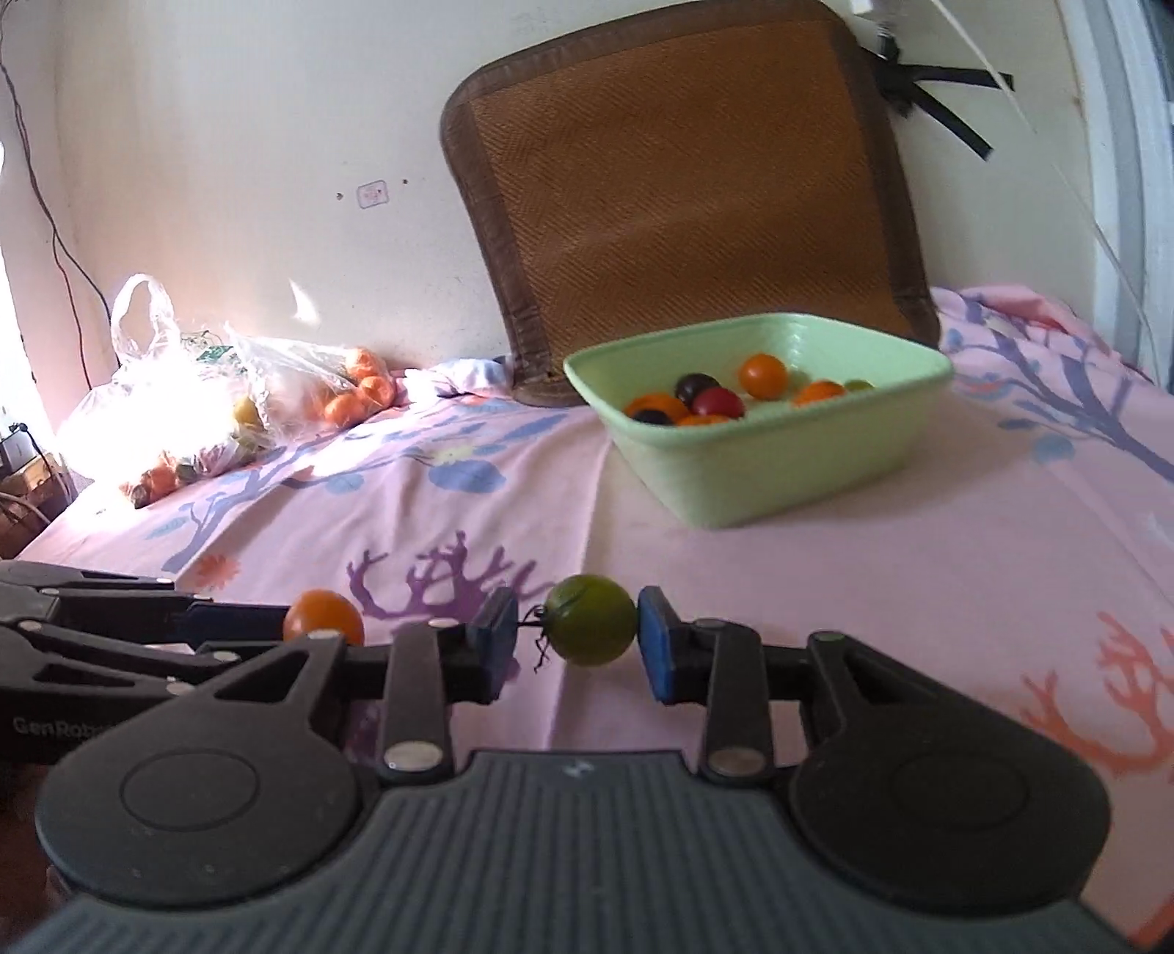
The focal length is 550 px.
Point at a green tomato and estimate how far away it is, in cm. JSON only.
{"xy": [588, 614], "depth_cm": 13.3}
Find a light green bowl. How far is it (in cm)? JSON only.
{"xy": [719, 475], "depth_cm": 20.2}
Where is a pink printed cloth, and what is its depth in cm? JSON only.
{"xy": [1012, 564], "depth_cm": 15.6}
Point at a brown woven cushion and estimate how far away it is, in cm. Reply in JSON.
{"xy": [687, 164], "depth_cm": 39.2}
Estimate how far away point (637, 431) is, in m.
0.197
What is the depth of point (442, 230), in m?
0.471
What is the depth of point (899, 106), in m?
0.331
